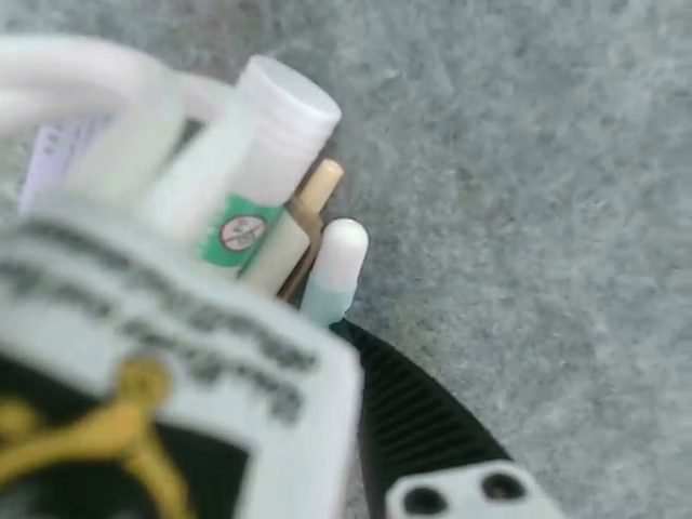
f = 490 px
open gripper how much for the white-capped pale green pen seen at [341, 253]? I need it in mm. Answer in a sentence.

The real-world width of the white-capped pale green pen seen at [341, 253] is close to 10 mm.

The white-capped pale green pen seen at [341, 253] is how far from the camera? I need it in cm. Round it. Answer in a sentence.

The estimated depth of the white-capped pale green pen seen at [341, 253] from the camera is 11 cm.

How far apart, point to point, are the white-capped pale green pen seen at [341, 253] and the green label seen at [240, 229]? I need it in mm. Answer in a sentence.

The 3D distance between the white-capped pale green pen seen at [341, 253] and the green label seen at [240, 229] comes to 23 mm.

